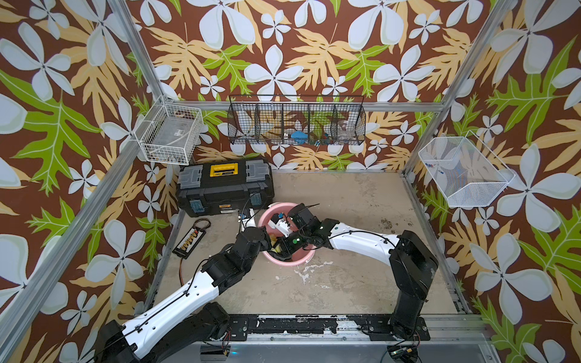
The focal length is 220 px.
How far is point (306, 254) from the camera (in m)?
0.761
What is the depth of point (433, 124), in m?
1.020
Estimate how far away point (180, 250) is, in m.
0.928
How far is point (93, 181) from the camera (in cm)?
61.6
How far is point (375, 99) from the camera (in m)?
0.948
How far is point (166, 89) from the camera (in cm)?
91.1
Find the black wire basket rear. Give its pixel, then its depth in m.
(283, 119), 0.989 m
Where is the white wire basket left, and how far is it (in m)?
(169, 133), 0.870 m
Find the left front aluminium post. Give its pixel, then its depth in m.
(59, 252), 0.494 m
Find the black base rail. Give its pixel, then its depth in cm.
(380, 327), 75.7 cm
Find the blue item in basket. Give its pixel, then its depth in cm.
(299, 136), 96.2 cm
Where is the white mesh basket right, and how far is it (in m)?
(468, 174), 0.829 m
